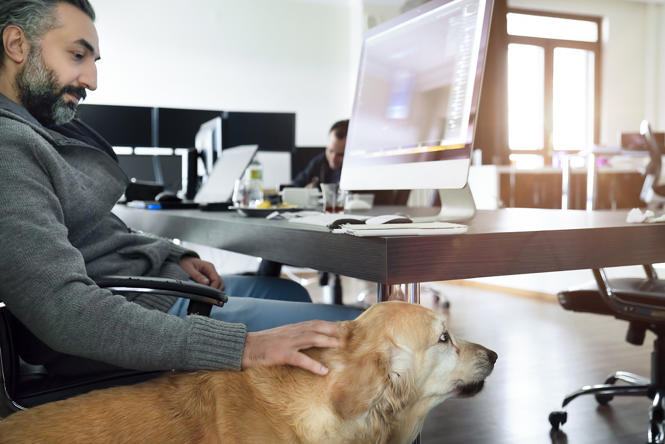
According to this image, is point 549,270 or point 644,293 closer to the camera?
point 549,270

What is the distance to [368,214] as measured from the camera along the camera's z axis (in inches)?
66.0

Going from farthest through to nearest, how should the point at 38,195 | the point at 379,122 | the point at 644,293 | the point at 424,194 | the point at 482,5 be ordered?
the point at 424,194
the point at 644,293
the point at 379,122
the point at 482,5
the point at 38,195

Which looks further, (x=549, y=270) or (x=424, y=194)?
(x=424, y=194)

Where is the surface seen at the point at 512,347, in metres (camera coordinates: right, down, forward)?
(1.06, 0.73, 3.14)

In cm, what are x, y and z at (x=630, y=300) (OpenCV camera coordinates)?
(100, 26, 179)

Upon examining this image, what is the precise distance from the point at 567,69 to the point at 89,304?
32.2ft

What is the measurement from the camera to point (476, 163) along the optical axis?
7297 mm

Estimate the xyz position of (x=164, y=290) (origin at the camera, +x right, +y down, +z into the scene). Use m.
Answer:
(-0.32, 0.13, 1.01)

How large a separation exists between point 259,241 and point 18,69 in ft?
2.02

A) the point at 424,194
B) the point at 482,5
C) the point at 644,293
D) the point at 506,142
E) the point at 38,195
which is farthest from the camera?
the point at 506,142

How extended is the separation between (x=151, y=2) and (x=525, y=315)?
5.24 m

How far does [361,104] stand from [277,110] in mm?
5347

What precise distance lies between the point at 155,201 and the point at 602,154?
5.16 meters

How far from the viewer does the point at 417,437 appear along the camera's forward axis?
0.95 m

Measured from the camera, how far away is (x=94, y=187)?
113 centimetres

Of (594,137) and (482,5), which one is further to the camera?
(594,137)

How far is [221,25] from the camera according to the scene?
656cm

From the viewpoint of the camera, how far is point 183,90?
6.35 metres

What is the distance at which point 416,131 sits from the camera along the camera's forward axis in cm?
131

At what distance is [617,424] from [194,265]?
168 cm

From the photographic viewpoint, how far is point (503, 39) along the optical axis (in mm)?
7570

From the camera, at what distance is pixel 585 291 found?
1925mm
